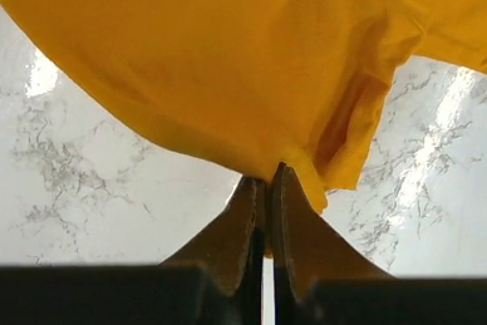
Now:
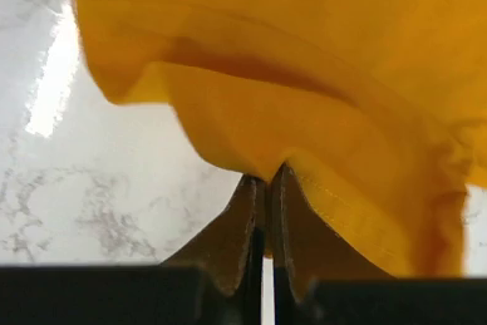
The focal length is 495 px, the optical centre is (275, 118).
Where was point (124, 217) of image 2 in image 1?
[66, 146]
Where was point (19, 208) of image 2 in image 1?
out of view
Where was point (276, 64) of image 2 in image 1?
out of view
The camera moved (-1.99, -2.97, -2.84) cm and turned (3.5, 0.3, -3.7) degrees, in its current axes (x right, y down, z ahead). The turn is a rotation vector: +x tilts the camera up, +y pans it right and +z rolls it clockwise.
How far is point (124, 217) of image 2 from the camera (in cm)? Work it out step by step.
Same point in image 1: (66, 146)
Lens distortion: small
Corrected for the turn = (66, 146) rotated by (-3.5, -0.3, 3.7) degrees = (60, 163)
Shift in x = 60 - 124 = -64 px
Pixels from centre = 60 - 275 = -215 px
Depth = (focal length * move right - pixels from centre * move ahead) / shift = (495 * (-1.99) - (-215) * (-2.84)) / (-64) = (-985.05 - 610.6) / (-64) = -1595.65 / (-64) = 24.9 cm
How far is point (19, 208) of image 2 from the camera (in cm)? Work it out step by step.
Same point in image 1: out of view, so can't triangulate
Depth ~ 23.2 cm
